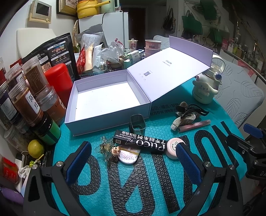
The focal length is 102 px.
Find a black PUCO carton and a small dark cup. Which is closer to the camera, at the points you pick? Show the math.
Black PUCO carton: pixel (139, 141), depth ≈ 20.7 cm
Small dark cup: pixel (137, 124), depth ≈ 24.1 cm
Depths: 20.7 < 24.1
Answer: black PUCO carton
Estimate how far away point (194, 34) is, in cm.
125.7
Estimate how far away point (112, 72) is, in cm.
38.3
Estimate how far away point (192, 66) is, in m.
0.252
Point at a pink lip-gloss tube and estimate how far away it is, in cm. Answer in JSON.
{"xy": [194, 125], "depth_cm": 25.1}
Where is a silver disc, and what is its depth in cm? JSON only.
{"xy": [128, 157], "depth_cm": 20.2}
